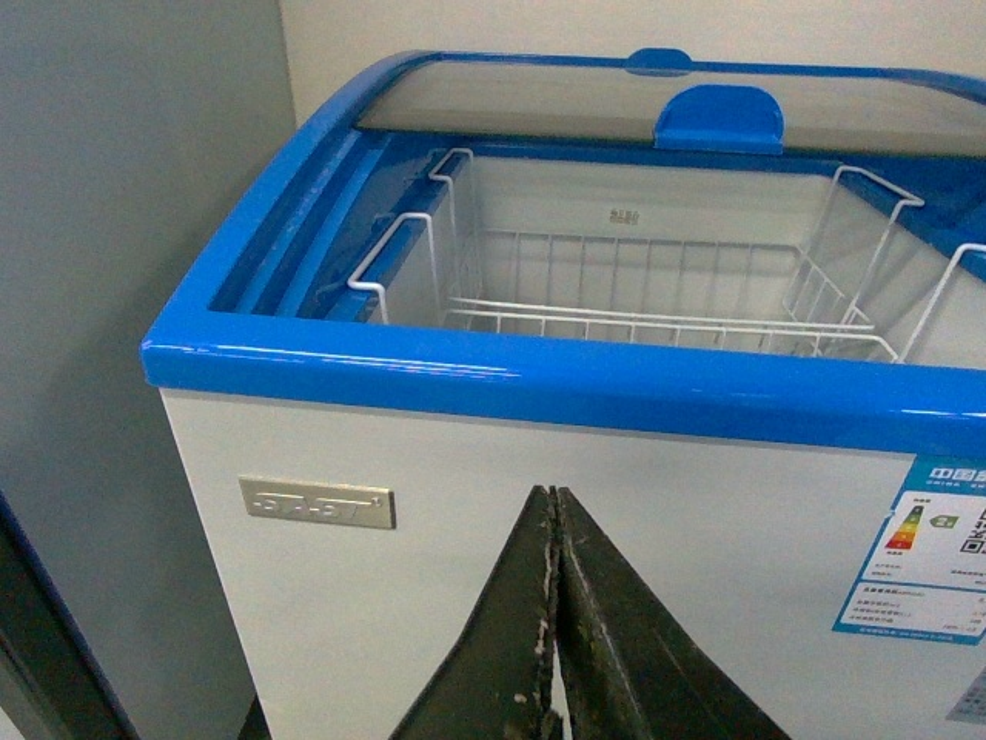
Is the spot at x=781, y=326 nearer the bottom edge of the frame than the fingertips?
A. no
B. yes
A.
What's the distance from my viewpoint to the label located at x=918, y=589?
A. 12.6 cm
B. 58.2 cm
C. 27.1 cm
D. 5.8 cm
C.
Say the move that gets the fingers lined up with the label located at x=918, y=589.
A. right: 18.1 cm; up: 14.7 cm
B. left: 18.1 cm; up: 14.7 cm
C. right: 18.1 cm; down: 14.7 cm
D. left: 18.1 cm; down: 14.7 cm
C.
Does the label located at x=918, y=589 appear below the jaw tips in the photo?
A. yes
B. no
A.
